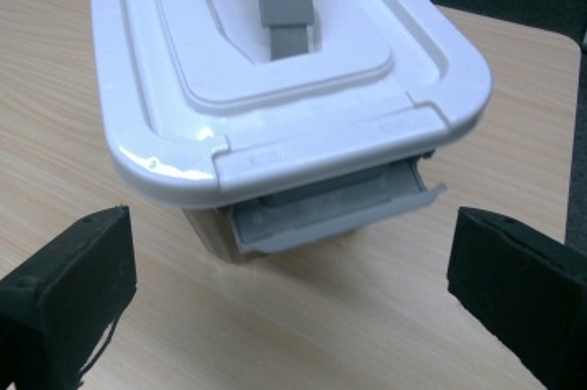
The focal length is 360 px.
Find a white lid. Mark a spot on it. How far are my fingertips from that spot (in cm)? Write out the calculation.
Where the fingertips would meet: at (288, 217), depth ≈ 11.2 cm
White lid: at (235, 126), depth ≈ 14.6 cm
Forward = object depth − fingertip depth = 14.6 − 11.2 = 3.4 cm
Right of the fingertips ≈ -1.9 cm
Down from the fingertips ≈ -3.5 cm
Total distance = √(forward² + right² + down²) = √(3.4² + (-1.9)² + (-3.5)²) = 5.2 cm
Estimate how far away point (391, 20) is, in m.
0.179
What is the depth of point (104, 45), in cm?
16.2
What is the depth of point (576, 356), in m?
0.062
